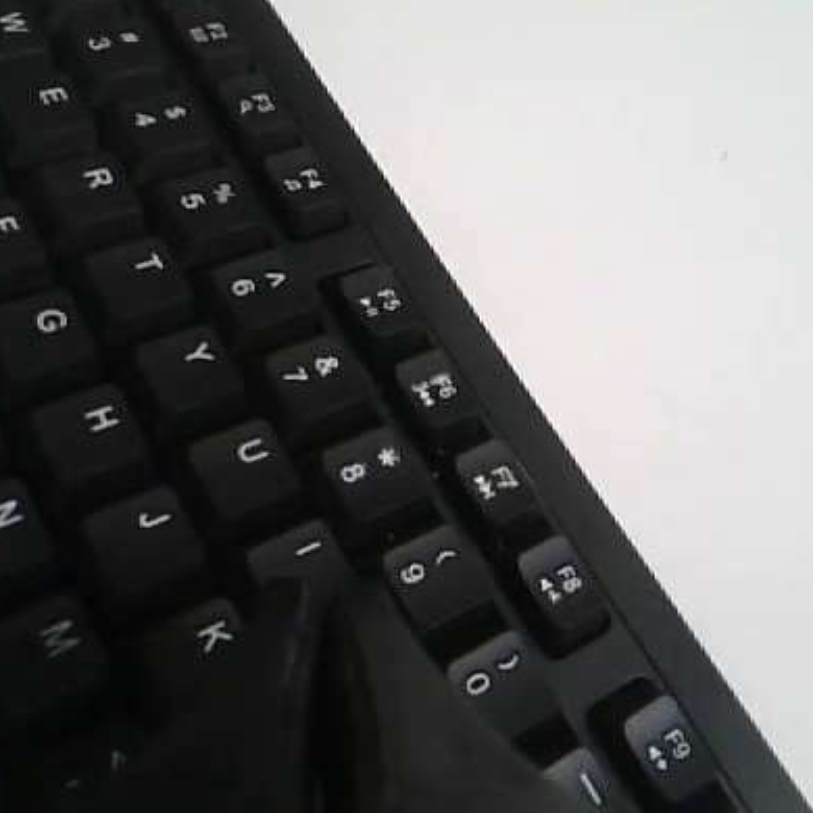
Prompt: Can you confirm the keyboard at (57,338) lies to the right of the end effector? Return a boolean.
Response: False

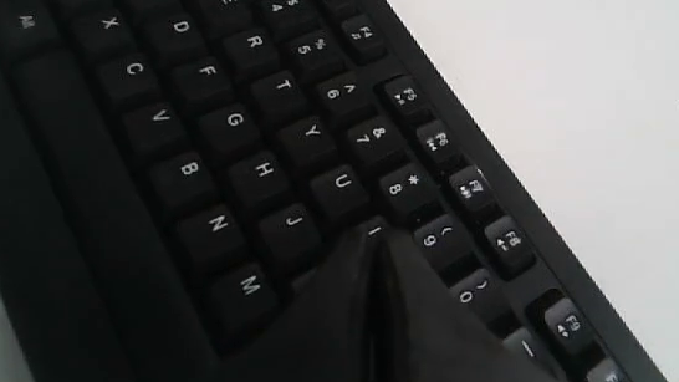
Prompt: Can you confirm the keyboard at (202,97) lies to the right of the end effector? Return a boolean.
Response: False

